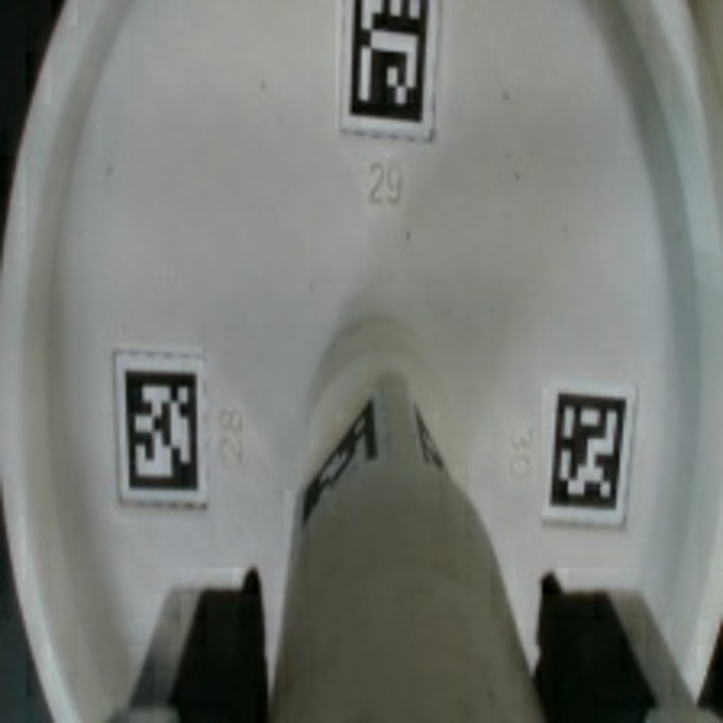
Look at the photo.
Depth of the point at 188,59 from the viewer (inches)? Round it.
Roughly 5 inches.
Estimate the camera's range to the point at 133,618. Answer in inches. Round it.
Roughly 6 inches.
Find the distance between the point at 133,618 and the point at 321,263. Answer in inches. Round it.
Roughly 3 inches.
How far is the point at 569,121 from me, looking through this camera (inches)? Round it.
Roughly 5 inches.
